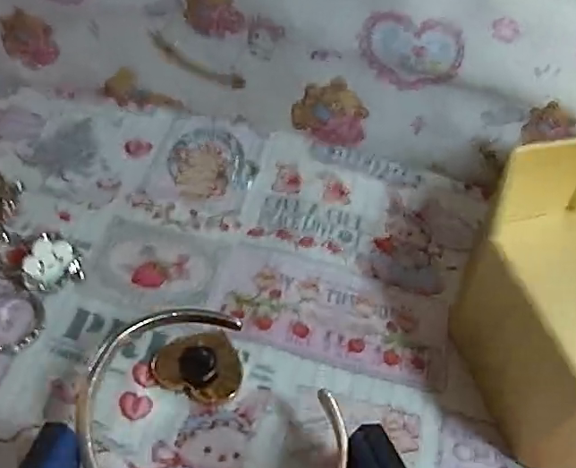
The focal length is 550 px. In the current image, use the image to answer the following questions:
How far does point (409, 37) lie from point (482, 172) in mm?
64

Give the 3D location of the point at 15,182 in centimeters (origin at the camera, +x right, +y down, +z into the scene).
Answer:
(-9.9, -2.1, 18.2)

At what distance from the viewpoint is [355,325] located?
16.1 cm

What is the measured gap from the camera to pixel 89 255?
16.6 cm

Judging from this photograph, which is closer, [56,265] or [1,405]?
[1,405]

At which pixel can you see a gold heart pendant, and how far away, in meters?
[200,371], 0.139 meters

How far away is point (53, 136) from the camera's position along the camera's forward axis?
0.200 m

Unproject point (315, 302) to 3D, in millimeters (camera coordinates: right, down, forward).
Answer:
(8, 21, 164)

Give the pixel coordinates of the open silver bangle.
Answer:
(209,450)

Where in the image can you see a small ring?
(8, 322)

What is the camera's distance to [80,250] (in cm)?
16.6

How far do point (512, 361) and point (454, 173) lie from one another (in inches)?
3.83

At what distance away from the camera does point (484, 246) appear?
0.143 metres

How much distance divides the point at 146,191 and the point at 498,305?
0.121 meters

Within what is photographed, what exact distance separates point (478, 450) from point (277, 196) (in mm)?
107

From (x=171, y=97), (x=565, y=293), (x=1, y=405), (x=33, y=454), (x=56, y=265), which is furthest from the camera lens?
(x=171, y=97)

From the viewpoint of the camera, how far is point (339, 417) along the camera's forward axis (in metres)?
0.136

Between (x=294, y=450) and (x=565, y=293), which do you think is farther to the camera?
(x=565, y=293)

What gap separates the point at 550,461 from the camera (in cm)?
12.8

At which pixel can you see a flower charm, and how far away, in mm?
(50,258), 154 mm

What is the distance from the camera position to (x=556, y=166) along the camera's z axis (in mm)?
186
